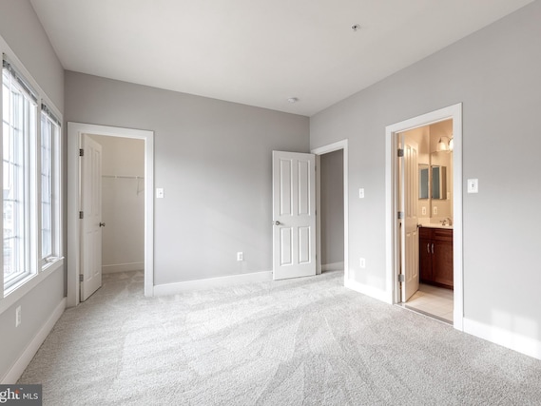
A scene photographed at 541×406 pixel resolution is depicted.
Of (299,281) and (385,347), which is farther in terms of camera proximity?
(299,281)

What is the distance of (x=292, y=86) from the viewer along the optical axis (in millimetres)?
3533

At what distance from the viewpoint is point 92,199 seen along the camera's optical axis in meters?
3.82

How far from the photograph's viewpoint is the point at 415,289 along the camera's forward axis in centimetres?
359

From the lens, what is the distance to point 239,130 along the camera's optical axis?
416cm

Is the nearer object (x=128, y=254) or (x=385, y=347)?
(x=385, y=347)

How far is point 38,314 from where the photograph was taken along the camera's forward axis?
2.36 meters

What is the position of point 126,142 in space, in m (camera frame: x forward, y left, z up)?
(5.01, 2.51, 1.07)

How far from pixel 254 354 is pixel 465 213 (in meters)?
2.16

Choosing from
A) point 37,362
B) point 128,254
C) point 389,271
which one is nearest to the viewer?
point 37,362

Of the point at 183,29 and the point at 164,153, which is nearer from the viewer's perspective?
the point at 183,29

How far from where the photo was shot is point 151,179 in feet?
11.8

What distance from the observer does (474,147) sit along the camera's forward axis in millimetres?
2359

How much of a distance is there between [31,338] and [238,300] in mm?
1848

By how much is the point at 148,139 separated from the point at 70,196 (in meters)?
1.08

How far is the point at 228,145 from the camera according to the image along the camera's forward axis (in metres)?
4.08

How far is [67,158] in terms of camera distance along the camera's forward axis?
10.6 ft

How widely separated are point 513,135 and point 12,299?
3.70 meters

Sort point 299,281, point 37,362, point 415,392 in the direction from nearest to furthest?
point 415,392 < point 37,362 < point 299,281

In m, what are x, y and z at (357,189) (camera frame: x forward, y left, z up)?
(3.67, -1.16, 0.18)

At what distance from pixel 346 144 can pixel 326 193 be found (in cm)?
130

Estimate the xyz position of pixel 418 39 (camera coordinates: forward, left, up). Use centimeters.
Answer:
(248, -134, 148)

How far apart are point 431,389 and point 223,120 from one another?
146 inches
